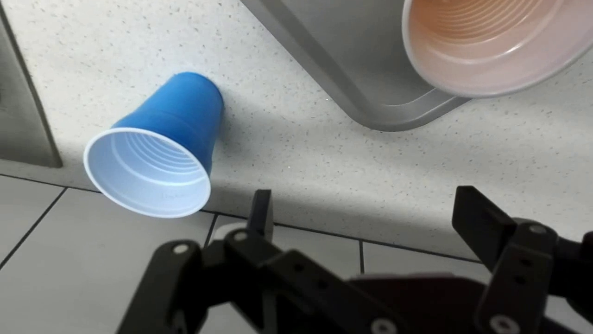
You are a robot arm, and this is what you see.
How far away does the surface at column 392, row 232 sit from the point where this was shot?
It's roughly 45.7 cm from the lens.
Tell me the distance from the viewpoint to the surface at column 282, row 146.
About 37.5 cm.
Can you measure the surface at column 144, row 277 to the surface at column 553, row 206?
I'd say 45.8 cm.
how far is it the surface at column 443, row 171 to the surface at column 3, row 61
I'd say 46.7 cm.
So which is further, the surface at column 553, row 206 or the surface at column 383, row 76?
That would be the surface at column 553, row 206.
Which has more distance from the camera: the surface at column 443, row 171 or the surface at column 144, row 277?
The surface at column 443, row 171, I'd say.
